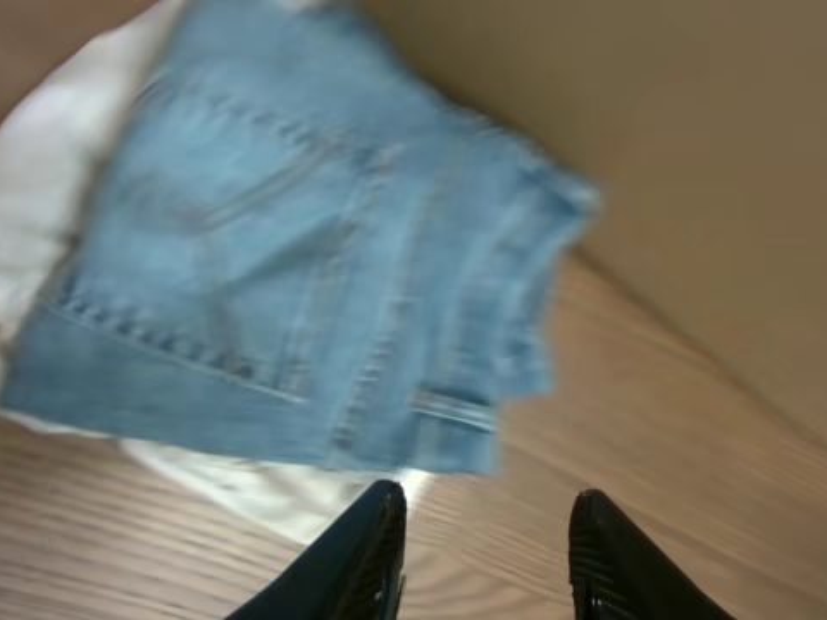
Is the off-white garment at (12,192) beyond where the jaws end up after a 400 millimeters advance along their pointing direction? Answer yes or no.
No
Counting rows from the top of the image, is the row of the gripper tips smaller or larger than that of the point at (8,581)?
Smaller
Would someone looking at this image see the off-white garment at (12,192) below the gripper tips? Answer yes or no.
No
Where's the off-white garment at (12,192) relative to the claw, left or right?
Left
